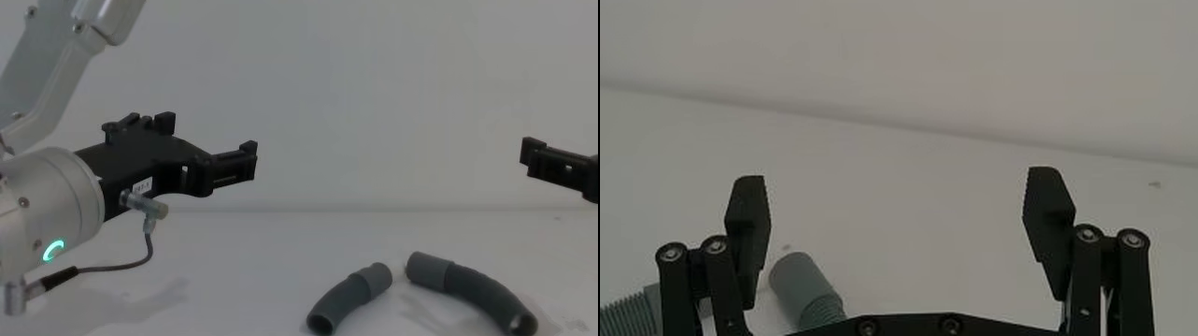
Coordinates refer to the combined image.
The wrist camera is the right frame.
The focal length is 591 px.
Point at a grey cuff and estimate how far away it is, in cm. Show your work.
Position in the image: (803, 284)
Opposite edges: (778, 305), (826, 281)
Span in the image = sqrt((826 - 778)^2 + (305 - 281)^2) = 54 px
True span: about 2.9 cm
Distance = focal length * true span / span in the image = 591 * 2.9 / 54 = 31.7 cm
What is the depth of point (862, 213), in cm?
38.5
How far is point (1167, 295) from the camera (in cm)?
33.9
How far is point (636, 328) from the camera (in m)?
0.291
